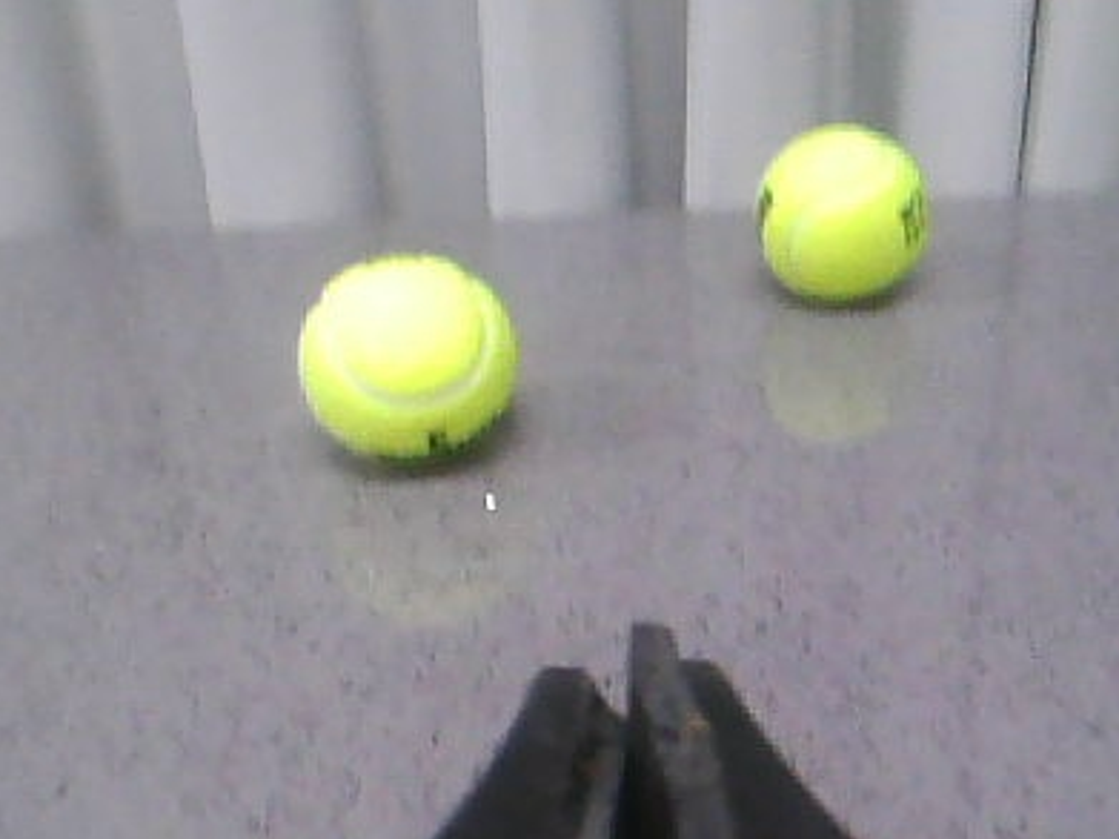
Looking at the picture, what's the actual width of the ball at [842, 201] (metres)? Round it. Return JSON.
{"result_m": 0.07}
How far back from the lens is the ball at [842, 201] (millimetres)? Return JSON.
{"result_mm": 539}
